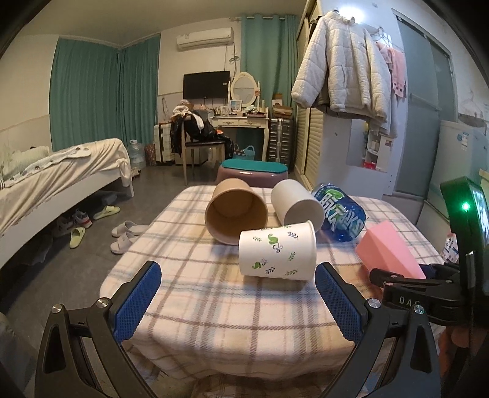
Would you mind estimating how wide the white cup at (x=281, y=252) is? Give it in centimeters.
5.5 cm
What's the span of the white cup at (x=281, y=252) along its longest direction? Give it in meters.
0.081 m
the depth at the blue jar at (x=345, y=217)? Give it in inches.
10.1 in
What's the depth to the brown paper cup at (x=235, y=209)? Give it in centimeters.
32.7 cm
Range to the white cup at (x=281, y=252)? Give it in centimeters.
18.5 cm
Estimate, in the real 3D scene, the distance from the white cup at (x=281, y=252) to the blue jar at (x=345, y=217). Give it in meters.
0.144 m
